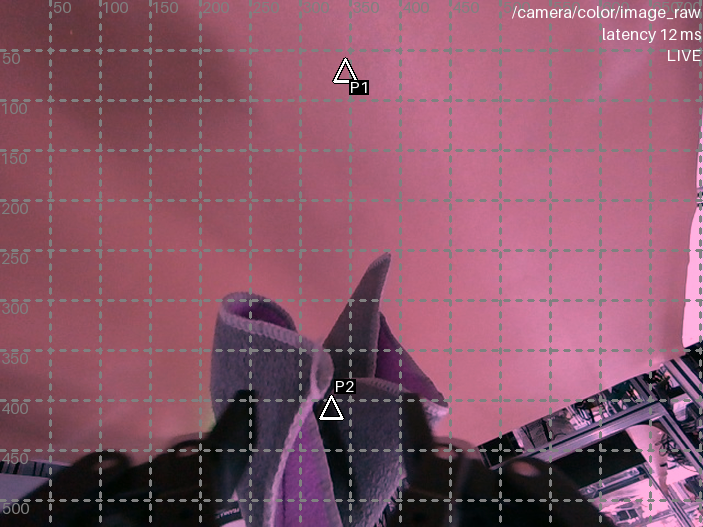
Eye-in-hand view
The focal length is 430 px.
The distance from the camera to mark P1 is 39.1cm.
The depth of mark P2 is 21.4cm.
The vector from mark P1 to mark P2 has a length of 30.8cm.
